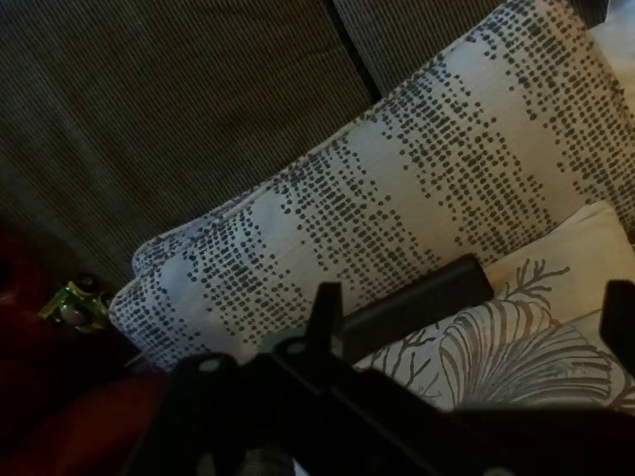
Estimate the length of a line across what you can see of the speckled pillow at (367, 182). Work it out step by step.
Physical size ≈ 53.7 cm
Endpoints: (152, 256), (622, 96)
Apparent size = √((622 - 152)² + (256 - 96)²) = 496 px
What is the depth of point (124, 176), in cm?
58.8
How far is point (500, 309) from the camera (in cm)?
47.0
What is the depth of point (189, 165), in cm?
59.3
